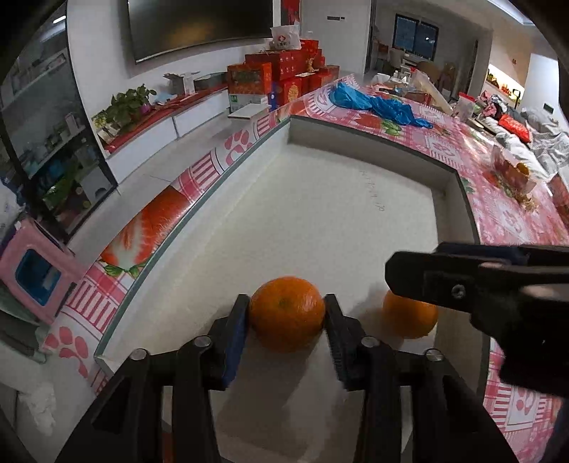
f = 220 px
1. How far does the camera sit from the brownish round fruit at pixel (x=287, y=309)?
Approx. 97 mm
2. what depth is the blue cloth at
Approx. 348 mm
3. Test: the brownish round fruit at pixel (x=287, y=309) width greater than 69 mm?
No
